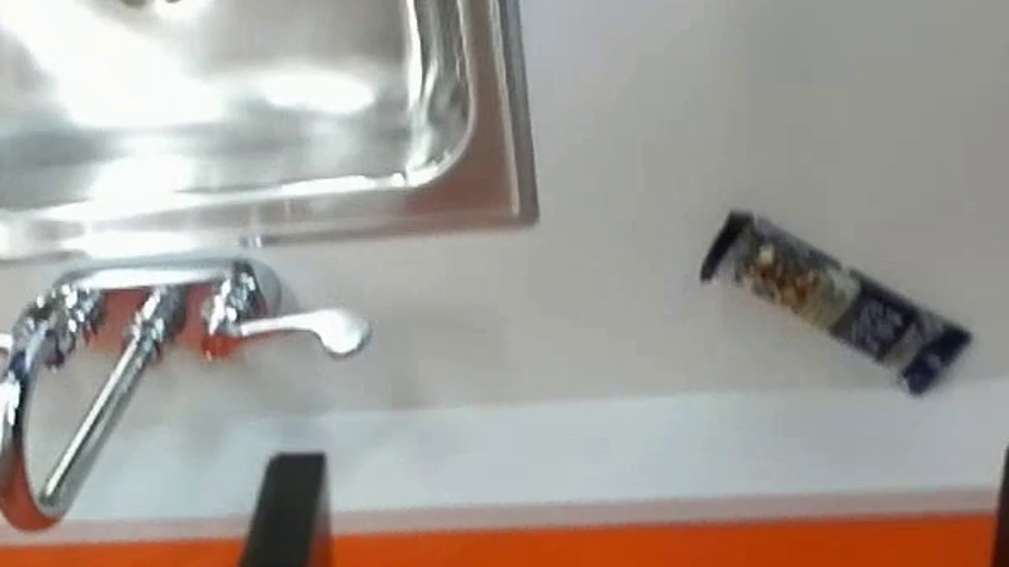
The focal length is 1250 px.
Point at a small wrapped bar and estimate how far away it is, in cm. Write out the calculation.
Pixel: (836, 300)
Edges: (715, 239), (951, 367)
Span in pixels = sqrt((951 - 715)^2 + (367 - 239)^2) = 268 px
Real span: about 16.7 cm
Depth = focal length * real span / span in pixels = 1250 * 16.7 / 268 = 77.9 cm
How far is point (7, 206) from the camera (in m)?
0.79
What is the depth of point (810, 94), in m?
0.68
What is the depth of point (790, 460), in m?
0.72
